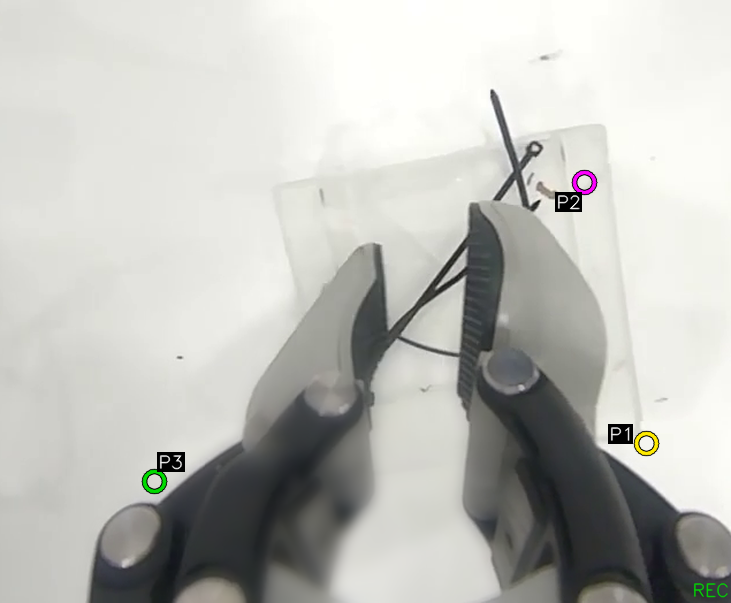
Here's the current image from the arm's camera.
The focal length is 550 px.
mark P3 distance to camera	22.9cm
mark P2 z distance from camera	17.9cm
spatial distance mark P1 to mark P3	19.0cm
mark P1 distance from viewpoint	19.9cm
